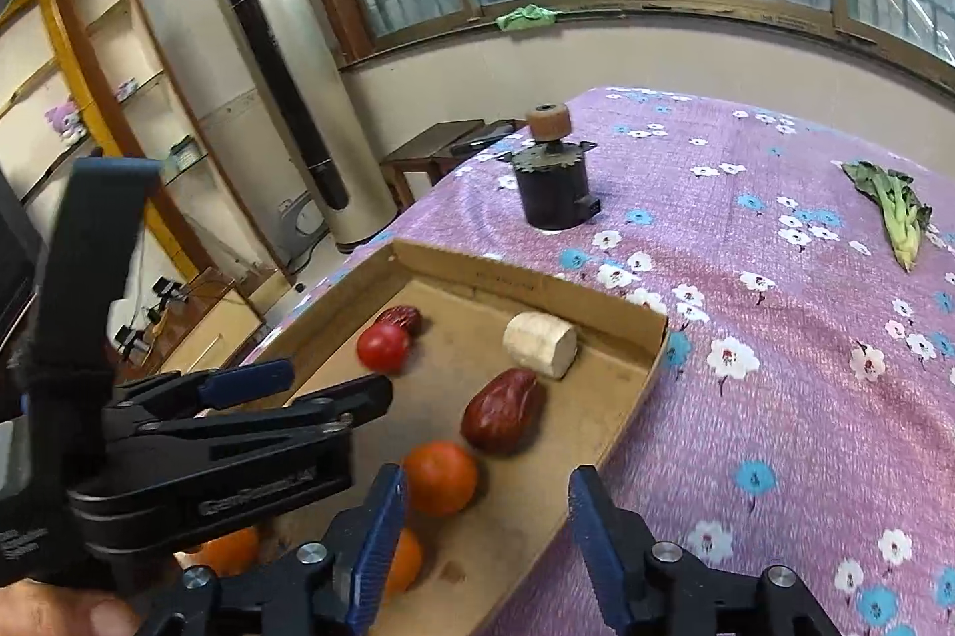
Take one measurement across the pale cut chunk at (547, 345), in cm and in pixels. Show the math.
Real size: about 3.9 cm
Edges: (506, 326), (574, 358)
Size in pixels = sqrt((574 - 506)^2 + (358 - 326)^2) = 75 px
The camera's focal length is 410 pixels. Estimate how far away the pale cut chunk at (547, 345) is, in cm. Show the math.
Depth = focal length * real size / size in pixels = 410 * 3.9 / 75 = 21.3 cm
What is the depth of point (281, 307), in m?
1.77
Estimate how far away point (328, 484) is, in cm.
10.8
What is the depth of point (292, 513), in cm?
19.7
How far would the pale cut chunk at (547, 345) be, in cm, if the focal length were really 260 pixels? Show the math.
Depth = focal length * real size / size in pixels = 260 * 3.9 / 75 = 13.5 cm
